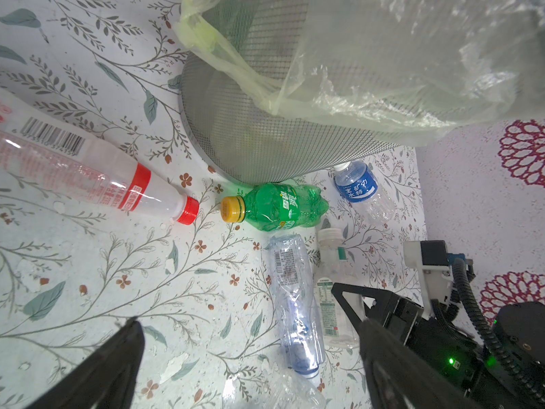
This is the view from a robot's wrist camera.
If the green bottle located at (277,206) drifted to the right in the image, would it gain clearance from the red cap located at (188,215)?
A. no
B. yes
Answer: B
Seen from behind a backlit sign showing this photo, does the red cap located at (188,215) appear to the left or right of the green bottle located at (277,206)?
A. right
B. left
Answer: A
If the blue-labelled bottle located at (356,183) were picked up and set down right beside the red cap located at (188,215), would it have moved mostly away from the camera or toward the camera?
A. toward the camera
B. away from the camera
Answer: A
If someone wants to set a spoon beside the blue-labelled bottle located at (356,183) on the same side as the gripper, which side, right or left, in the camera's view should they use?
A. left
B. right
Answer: A
